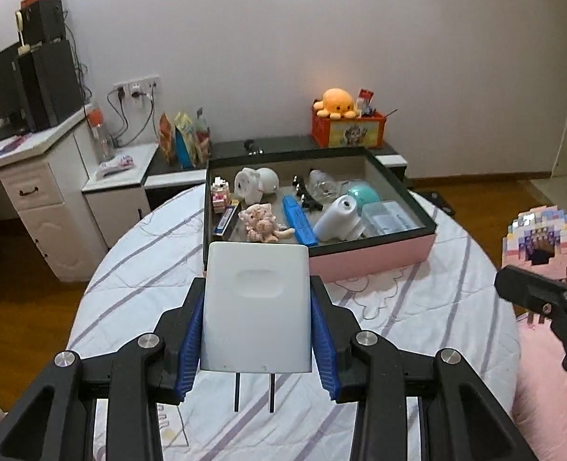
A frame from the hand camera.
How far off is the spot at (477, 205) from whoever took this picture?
166.5 cm
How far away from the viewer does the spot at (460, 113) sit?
151.5 cm
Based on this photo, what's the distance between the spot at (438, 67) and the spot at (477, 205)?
94.1 cm
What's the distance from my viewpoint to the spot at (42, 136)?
78.3 cm
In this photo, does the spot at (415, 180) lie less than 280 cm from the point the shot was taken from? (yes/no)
yes
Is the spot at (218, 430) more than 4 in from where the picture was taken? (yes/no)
yes
